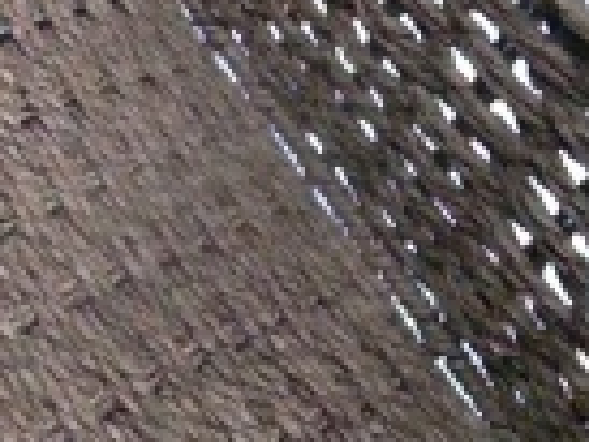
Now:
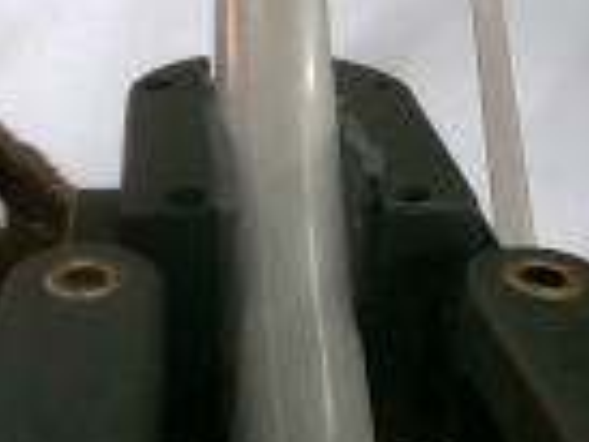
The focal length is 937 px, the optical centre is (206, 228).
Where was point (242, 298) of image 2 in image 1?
moved
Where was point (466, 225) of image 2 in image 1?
on the gripper
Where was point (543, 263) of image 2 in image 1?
on the gripper
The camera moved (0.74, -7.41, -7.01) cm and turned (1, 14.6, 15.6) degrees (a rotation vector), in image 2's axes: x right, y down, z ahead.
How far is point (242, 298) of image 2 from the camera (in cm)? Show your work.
Match in image 1: it moved, so can't triangulate
Estimated depth: about 9.2 cm
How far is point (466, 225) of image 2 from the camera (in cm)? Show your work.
Match in image 1: it moves with the camera, so can't triangulate
Estimated depth: about 8.9 cm
